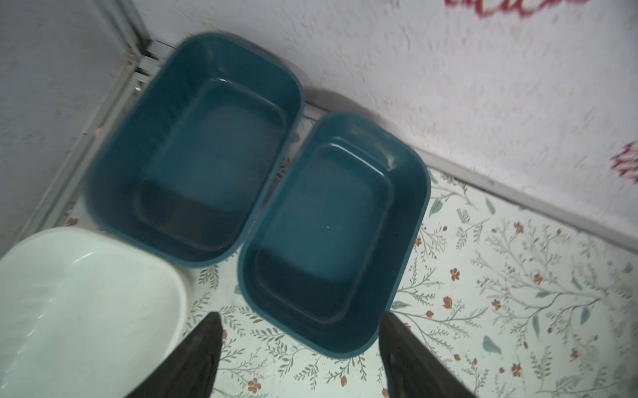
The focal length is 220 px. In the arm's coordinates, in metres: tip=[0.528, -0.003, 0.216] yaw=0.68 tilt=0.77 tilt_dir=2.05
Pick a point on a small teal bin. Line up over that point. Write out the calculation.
Small teal bin: pixel (326, 250)
Where the gripper would land: (274, 285)
Offset right in the image ≈ 0.070 m
Offset up in the image ≈ 0.041 m
Image right, in the arm's axes = (cos(yaw), sin(yaw)) = (cos(0.68), sin(0.68)) = (0.778, 0.629)
Image up, in the arm's axes = (-sin(yaw), cos(yaw)) = (-0.629, 0.778)
Move = offset right · image right + offset up · image up = 0.070 · (0.778, 0.629) + 0.041 · (-0.629, 0.778) = (0.029, 0.076) m
Target = tip + move = (0.528, -0.003) + (0.029, 0.076) = (0.557, 0.073) m
Length of the move = √(0.029² + 0.076²) = 0.081 m
Lined up before the move (within 0.02 m)? 0.081 ≥ 0.02, so no
